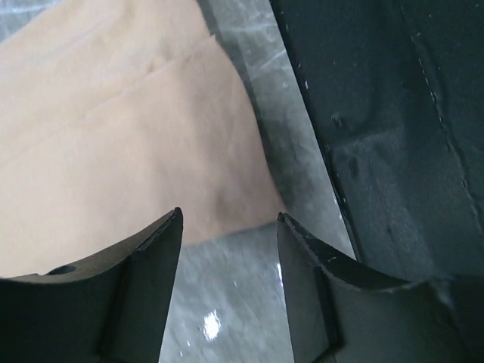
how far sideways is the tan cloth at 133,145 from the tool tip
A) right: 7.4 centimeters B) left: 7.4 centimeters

B

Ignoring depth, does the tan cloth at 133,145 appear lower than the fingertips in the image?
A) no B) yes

A

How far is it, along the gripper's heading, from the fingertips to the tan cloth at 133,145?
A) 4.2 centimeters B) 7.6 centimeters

B

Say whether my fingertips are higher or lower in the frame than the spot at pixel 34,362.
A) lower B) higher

B

